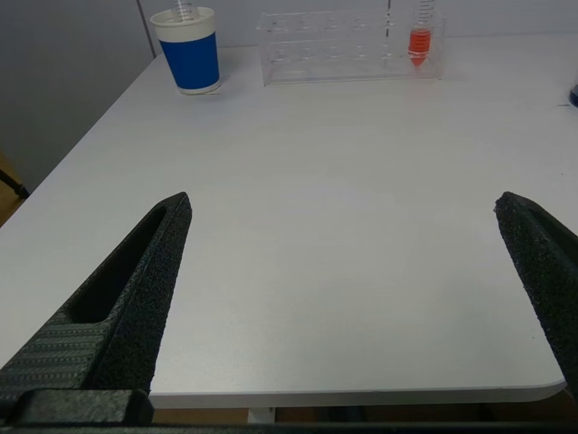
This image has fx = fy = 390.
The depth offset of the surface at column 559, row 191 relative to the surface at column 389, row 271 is 4 cm.
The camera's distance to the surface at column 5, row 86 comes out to 82 cm.
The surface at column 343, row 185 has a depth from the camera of 35 cm.
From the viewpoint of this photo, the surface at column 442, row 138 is 40 cm away.
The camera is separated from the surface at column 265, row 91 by 52 cm.
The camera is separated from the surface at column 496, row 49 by 57 cm.
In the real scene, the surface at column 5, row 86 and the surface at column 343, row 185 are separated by 82 cm, point to point.
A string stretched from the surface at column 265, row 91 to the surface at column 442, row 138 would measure 25 cm.
